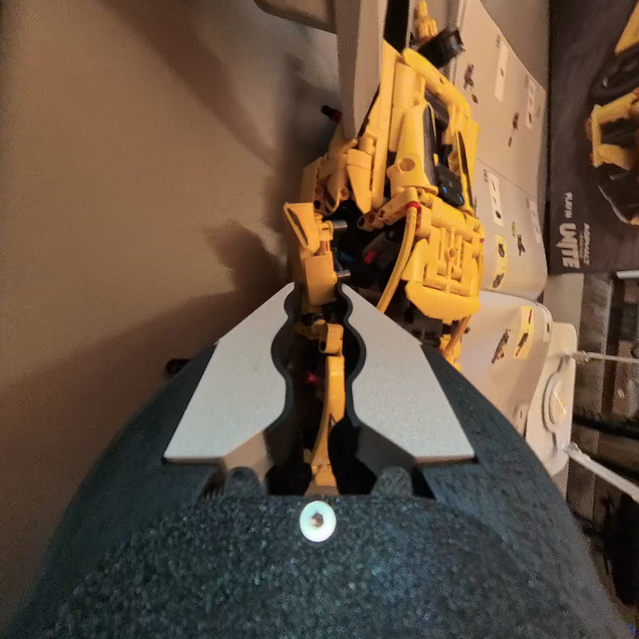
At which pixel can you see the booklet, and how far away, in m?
(511,148), 0.321 m

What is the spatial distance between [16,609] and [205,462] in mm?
141

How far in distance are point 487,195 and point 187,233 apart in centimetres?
28.2

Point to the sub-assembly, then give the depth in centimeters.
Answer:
(319, 270), 14.3 centimeters

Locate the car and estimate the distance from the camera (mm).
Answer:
[420,194], 147 mm

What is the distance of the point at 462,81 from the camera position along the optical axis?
0.265 meters

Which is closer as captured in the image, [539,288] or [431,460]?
[431,460]

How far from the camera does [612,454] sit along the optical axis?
2.325 metres

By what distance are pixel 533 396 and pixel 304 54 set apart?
446mm

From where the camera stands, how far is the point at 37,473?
12.1 cm

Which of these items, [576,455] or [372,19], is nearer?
[372,19]

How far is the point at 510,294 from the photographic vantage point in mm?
320

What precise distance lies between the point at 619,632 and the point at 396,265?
0.124 m

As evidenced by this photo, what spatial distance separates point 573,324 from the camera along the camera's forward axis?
471mm

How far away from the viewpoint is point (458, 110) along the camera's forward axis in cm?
18.3

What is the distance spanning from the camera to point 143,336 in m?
0.140

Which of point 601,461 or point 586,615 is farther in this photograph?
point 601,461

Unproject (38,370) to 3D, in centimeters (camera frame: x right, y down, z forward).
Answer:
(-11.3, 2.0, 12.0)

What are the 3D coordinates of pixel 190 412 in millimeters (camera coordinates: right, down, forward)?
(-32, 23, 73)

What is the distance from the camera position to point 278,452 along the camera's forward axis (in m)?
0.073
